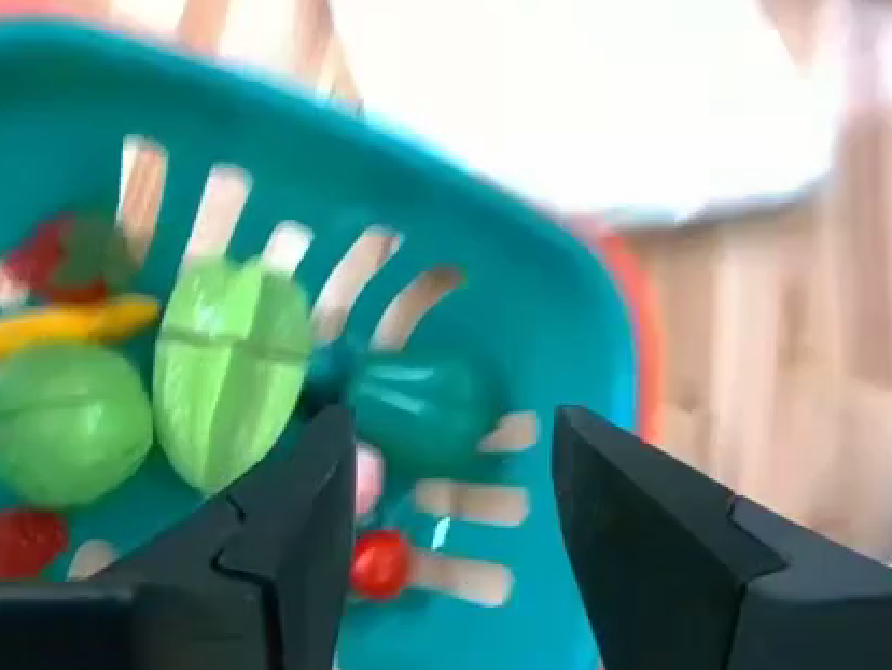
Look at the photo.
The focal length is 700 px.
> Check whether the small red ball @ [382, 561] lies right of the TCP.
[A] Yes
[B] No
B
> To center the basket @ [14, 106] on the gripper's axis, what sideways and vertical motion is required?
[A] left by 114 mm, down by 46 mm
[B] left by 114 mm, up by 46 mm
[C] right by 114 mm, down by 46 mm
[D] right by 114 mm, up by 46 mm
B
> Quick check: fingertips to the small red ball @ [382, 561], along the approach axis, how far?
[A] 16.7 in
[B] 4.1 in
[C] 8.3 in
B
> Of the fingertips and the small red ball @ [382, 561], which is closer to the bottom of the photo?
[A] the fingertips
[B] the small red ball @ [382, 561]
B
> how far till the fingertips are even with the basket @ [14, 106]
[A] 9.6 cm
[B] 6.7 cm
A
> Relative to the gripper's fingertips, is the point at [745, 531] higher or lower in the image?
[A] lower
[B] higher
A
